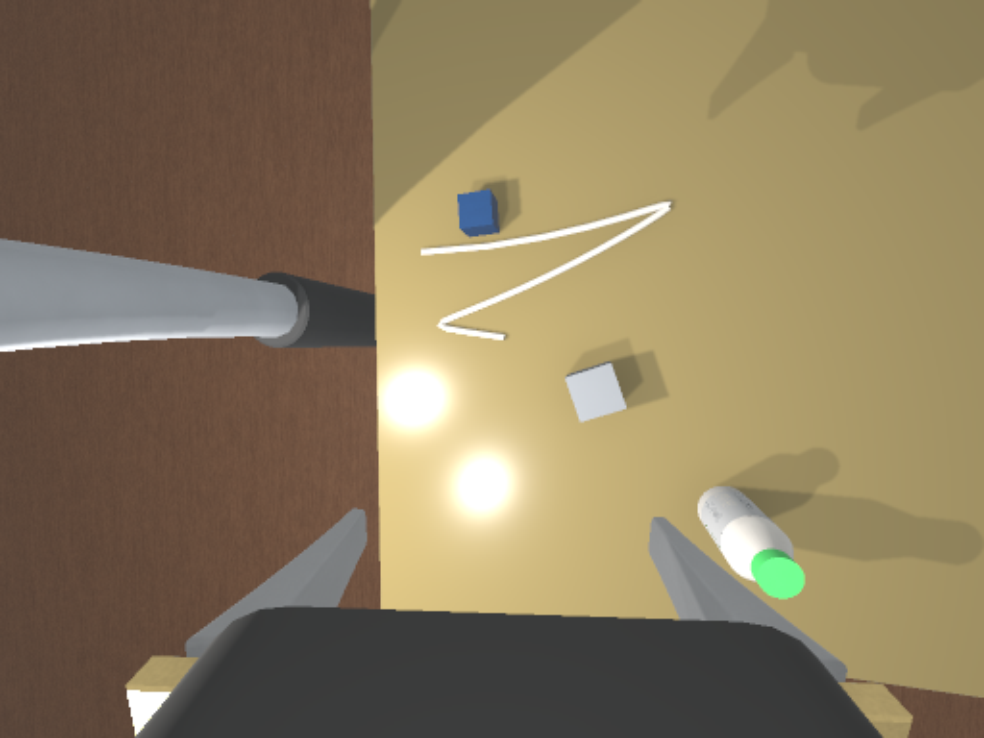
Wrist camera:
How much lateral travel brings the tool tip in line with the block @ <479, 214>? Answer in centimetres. left: 2.7
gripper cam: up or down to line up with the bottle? down
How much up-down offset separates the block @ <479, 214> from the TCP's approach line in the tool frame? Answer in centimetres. up: 13.3
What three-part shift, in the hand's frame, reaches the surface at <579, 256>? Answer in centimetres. right: 7.5; up: 9.2; forward: 34.4
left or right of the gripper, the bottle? right
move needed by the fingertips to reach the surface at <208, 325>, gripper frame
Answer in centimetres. left: 26.6; up: 2.9; forward: 26.1
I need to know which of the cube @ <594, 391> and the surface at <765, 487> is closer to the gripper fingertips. cube @ <594, 391>
